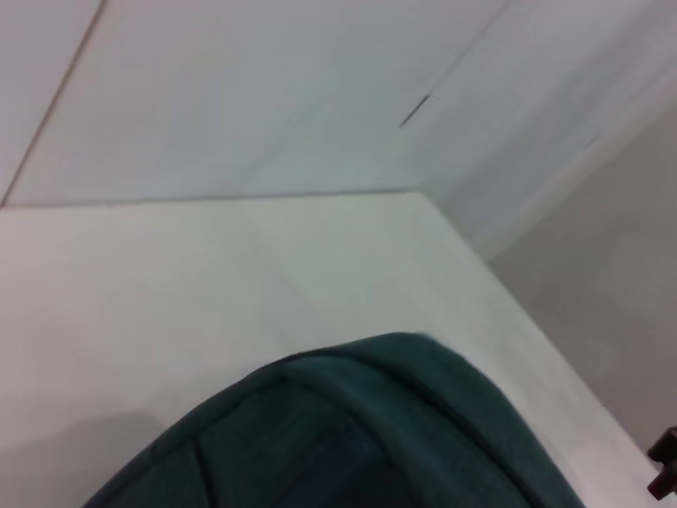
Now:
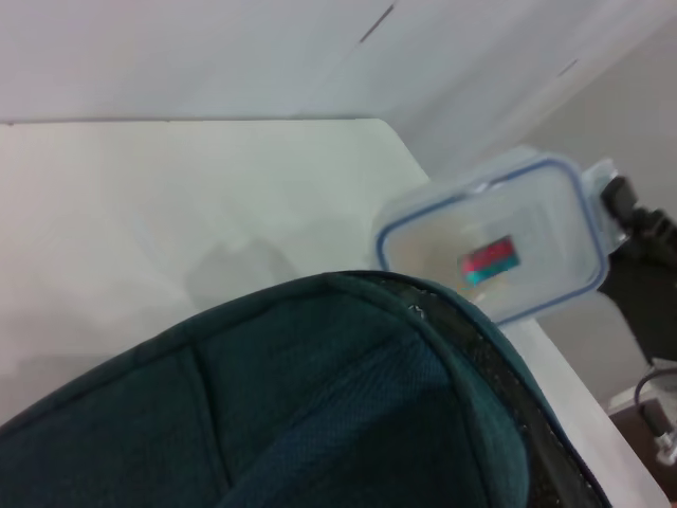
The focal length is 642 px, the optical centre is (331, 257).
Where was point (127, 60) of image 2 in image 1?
[209, 150]
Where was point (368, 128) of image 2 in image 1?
[410, 200]
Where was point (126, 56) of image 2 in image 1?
[208, 146]
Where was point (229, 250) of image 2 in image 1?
[293, 311]
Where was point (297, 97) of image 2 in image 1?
[347, 175]
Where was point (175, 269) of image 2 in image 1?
[249, 328]
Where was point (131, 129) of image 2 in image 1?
[208, 208]
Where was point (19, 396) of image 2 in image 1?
[129, 436]
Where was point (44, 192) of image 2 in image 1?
[141, 262]
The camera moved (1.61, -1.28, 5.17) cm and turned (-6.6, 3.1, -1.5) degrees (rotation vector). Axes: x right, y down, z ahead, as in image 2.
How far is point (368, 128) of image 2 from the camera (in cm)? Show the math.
In image 1: (410, 200)
Lens distortion: small
Corrected for the turn = (410, 200) rotated by (6.6, -3.1, 1.5) degrees = (378, 127)
Parallax in x = 378 - 368 = 10 px
Pixels from centre = 378 - 331 = 47 px
Depth = (focal length · move right - pixels from centre · move ahead) / parallax = (642 · 1.61 - 47 · 5.17) / 10 = (1033.62 - 242.99) / 10 = 790.63 / 10 = 79.1 cm
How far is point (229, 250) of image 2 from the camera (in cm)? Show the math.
In image 1: (293, 311)
Lens distortion: small
Corrected for the turn = (293, 311) rotated by (6.6, -3.1, 1.5) degrees = (258, 236)
Parallax in x = 258 - 229 = 29 px
Pixels from centre = 258 - 331 = -73 px
Depth = (focal length · move right - pixels from centre · move ahead) / parallax = (642 · 1.61 - (-73) · 5.17) / 29 = (1033.62 - (-377.41)) / 29 = 1411.03 / 29 = 48.7 cm
